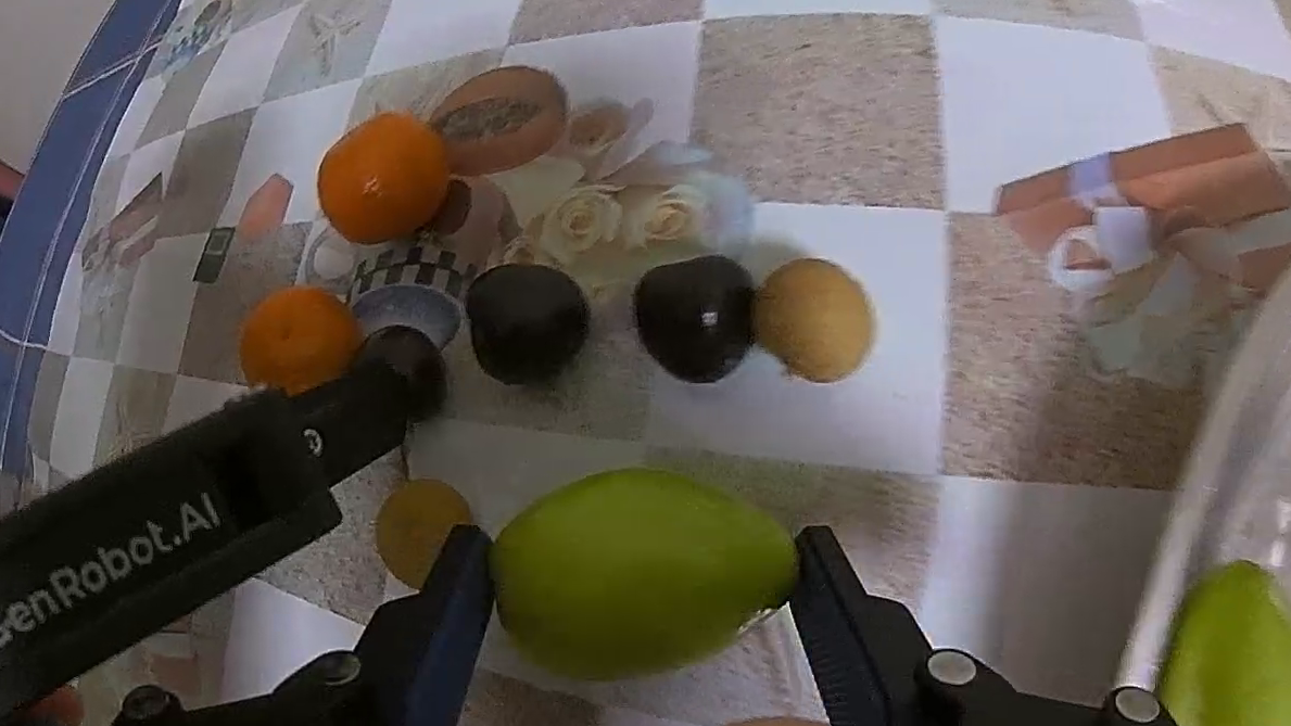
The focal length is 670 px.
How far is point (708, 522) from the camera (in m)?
0.103
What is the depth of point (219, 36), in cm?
29.0
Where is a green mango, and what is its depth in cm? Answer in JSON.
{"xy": [629, 572], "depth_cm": 9.9}
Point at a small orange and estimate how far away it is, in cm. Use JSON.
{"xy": [381, 175], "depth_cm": 16.6}
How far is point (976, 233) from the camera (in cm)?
13.8
